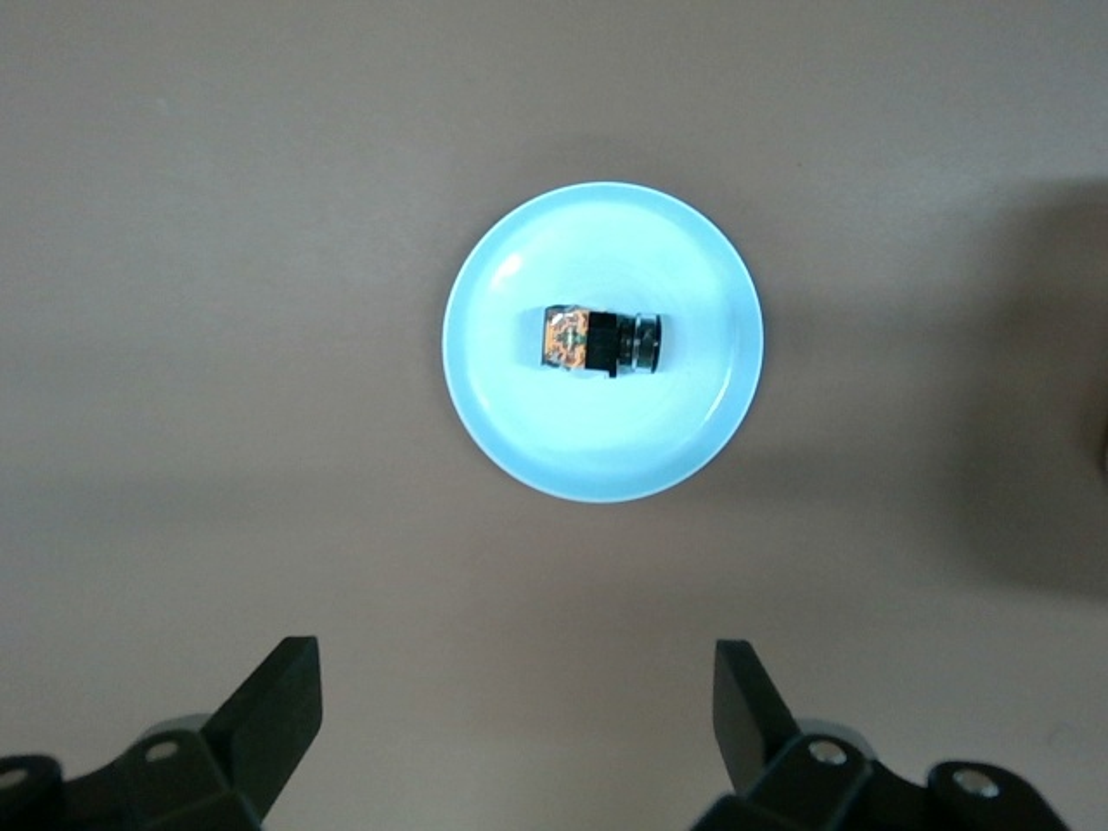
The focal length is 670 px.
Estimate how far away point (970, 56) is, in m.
0.371
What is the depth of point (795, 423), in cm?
41.7
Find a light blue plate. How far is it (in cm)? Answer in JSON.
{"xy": [586, 437], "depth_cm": 41.6}
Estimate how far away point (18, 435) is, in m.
0.428
